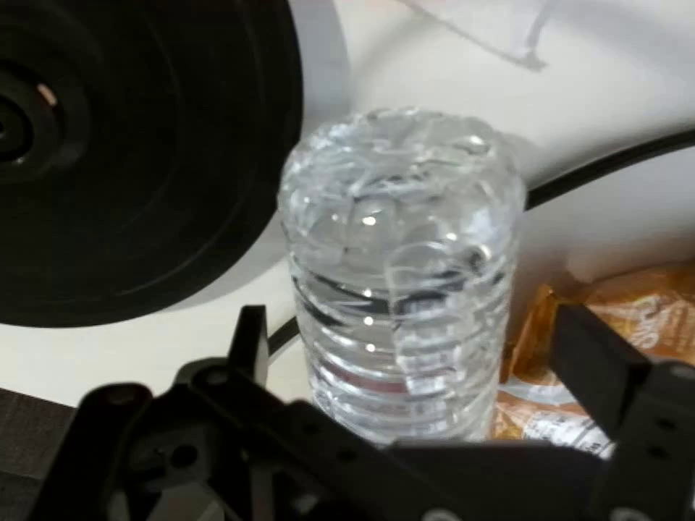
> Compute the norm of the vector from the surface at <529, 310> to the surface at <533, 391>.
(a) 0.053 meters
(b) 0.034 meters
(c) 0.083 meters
b
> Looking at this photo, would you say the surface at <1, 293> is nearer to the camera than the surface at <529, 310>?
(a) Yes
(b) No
a
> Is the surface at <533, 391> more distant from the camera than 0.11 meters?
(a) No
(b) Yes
b
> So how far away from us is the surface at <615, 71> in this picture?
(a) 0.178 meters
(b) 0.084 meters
a
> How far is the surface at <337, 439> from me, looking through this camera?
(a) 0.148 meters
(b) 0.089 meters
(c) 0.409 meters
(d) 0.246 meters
b
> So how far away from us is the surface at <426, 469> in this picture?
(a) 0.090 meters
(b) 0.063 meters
a
